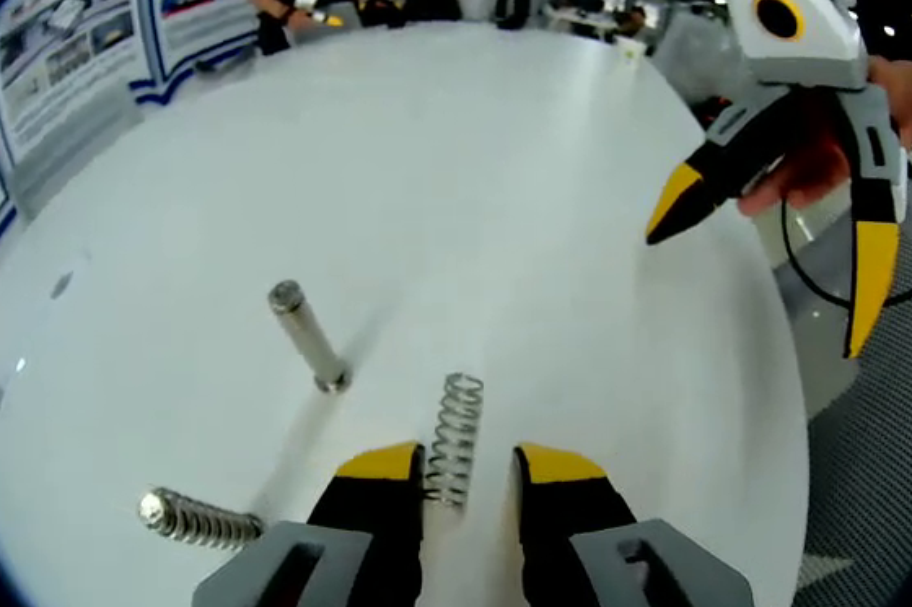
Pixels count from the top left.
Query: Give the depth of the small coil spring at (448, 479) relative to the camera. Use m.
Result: I'd estimate 0.112 meters.
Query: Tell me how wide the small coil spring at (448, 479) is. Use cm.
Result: My estimate is 1.6 centimeters.
